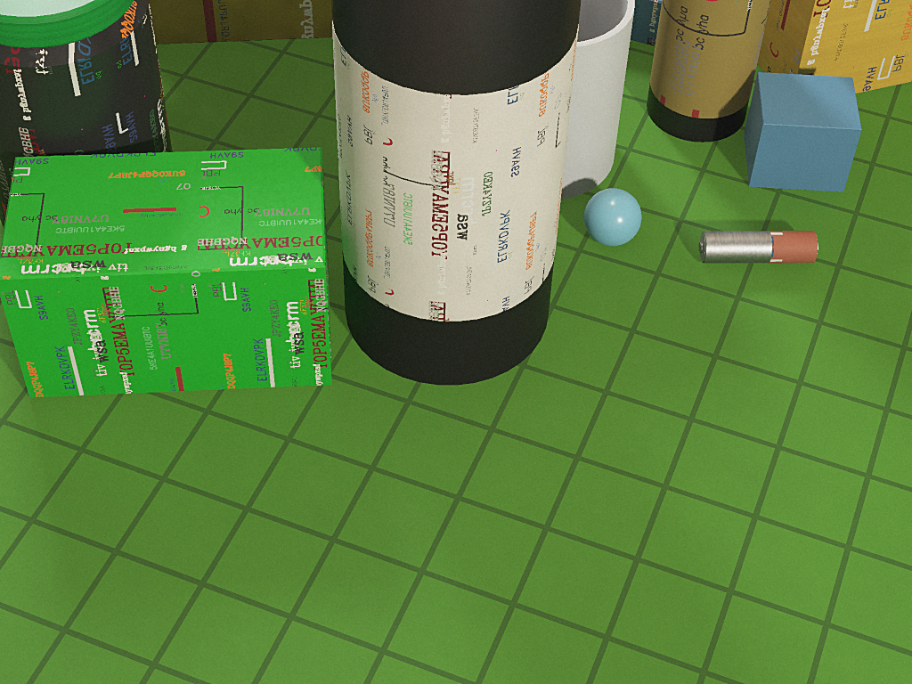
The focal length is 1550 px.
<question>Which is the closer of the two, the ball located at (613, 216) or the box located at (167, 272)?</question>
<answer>box</answer>
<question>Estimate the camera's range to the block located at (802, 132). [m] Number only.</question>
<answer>0.699</answer>
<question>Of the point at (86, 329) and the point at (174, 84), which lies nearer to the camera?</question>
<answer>point at (86, 329)</answer>
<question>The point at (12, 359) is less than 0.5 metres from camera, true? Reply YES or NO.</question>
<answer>NO</answer>
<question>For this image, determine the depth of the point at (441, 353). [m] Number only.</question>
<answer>0.627</answer>
